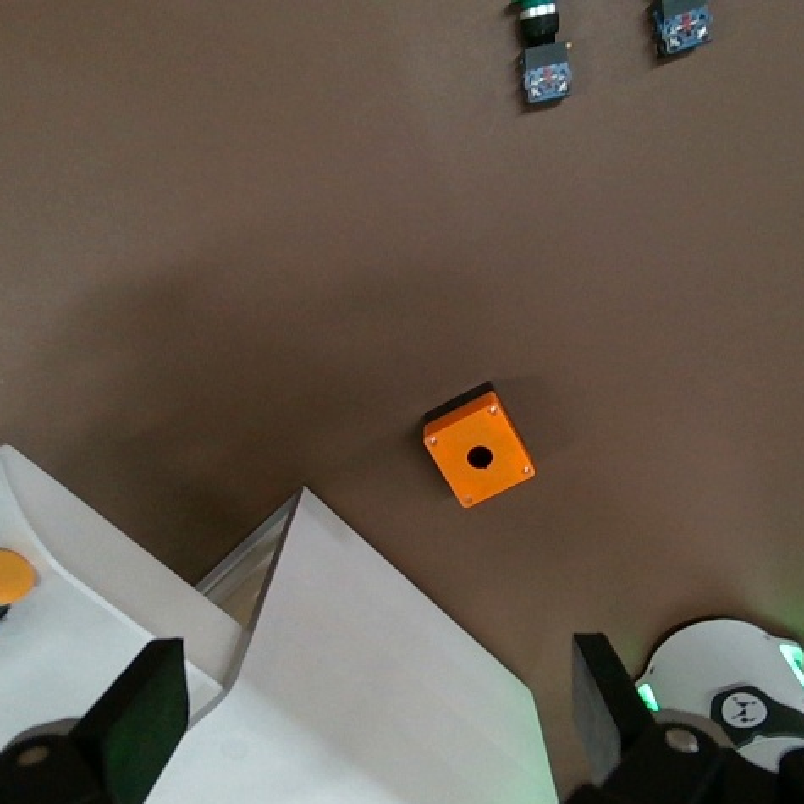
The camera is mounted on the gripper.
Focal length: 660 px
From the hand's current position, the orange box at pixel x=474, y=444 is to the right.
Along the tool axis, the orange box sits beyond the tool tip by 41 cm.
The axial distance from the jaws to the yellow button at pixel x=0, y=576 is 24 cm.
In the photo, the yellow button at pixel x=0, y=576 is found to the left of the gripper.
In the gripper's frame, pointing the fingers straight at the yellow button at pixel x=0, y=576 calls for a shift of 25 cm left and 7 cm down.
